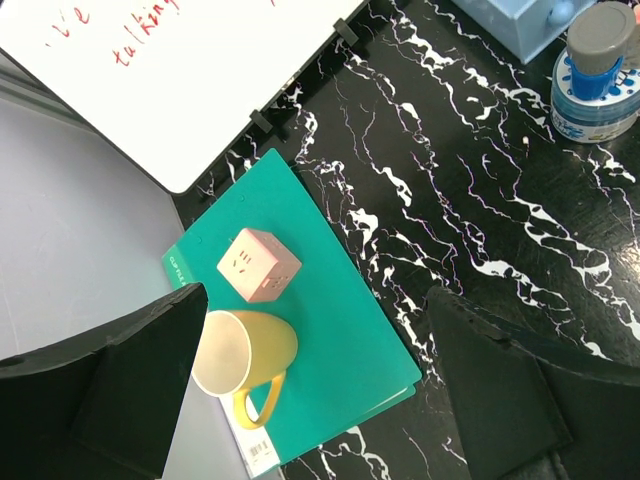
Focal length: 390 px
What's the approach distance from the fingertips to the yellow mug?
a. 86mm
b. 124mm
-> a
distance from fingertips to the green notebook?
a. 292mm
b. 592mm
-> a
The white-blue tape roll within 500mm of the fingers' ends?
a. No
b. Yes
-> b
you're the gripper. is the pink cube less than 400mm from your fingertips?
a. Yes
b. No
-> a
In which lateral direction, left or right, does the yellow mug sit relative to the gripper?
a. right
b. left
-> b
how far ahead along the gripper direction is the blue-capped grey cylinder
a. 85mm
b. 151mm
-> b
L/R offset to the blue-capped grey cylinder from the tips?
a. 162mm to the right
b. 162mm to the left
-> a
